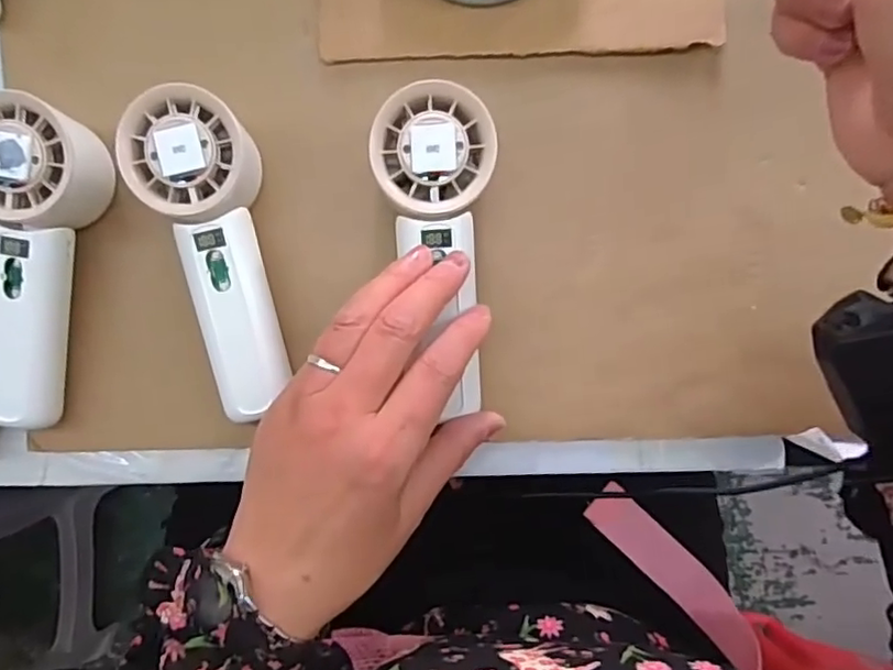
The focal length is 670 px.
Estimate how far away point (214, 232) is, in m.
0.308
